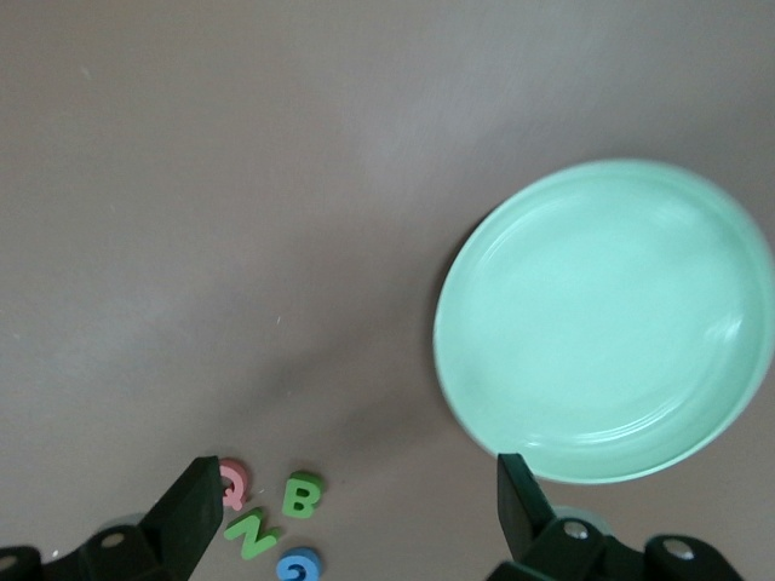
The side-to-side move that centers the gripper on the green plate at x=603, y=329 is one hundred forty-eight millimetres right.
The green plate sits two hundred ninety-seven millimetres from the camera.
